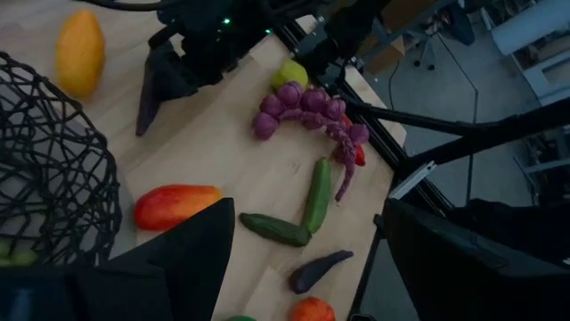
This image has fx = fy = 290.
Robot, how far are your fingertips from the green cucumber at x=272, y=227?

Distance is 0.378 metres.

How far should the fingers shift up or down, in the wrist frame, to be in line with the smooth yellow-orange fruit at x=80, y=54?

0.061 metres up relative to the gripper axis.

Where's the smooth yellow-orange fruit at x=80, y=54 relative to the claw, left or right?

I'm going with left.

Along the tool's pointing axis, how far past the tip is the smooth yellow-orange fruit at x=80, y=54?

0.283 metres forward.

